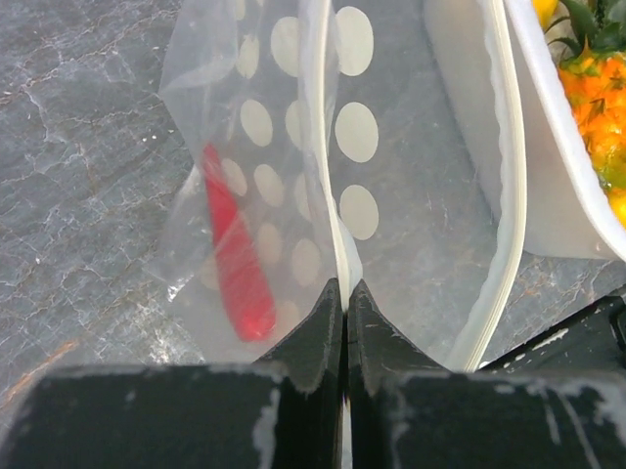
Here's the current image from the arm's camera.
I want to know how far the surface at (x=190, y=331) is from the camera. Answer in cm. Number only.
33.0
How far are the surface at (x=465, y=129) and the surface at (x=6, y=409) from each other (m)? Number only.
0.413
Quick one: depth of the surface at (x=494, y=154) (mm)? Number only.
348
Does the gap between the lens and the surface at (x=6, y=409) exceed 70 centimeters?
no
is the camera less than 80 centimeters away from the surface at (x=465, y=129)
yes
